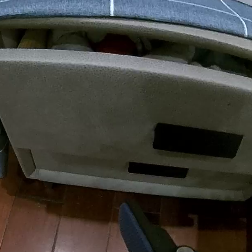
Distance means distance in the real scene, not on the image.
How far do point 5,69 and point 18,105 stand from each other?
5.0 cm

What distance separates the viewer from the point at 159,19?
0.197 m

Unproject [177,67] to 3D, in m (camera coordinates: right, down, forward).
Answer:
(0.045, -0.048, 0.204)

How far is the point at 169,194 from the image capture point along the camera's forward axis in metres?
0.484

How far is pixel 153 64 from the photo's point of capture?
20.1 centimetres

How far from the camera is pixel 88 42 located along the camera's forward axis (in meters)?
0.321

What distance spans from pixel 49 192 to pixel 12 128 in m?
0.329

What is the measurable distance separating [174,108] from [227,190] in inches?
14.01

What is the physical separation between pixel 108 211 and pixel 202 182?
226 mm

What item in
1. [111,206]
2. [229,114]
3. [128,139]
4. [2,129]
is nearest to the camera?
[229,114]

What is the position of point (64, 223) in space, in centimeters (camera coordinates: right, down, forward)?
(-12.8, 21.8, 51.9)

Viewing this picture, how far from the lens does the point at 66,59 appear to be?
7.53 inches

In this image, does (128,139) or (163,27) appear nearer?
(163,27)

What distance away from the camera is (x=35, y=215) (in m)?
0.515

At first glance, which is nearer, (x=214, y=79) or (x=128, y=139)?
(x=214, y=79)

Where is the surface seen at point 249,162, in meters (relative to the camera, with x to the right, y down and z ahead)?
(0.169, 0.045, 0.307)

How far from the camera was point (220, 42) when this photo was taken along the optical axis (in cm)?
20.3

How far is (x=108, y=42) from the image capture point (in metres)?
0.328

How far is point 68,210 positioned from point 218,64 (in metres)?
0.430

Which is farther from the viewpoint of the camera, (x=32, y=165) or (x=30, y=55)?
(x=32, y=165)

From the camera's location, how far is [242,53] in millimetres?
209

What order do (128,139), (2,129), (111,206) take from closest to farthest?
(128,139)
(2,129)
(111,206)

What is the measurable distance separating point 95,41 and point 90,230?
0.397m
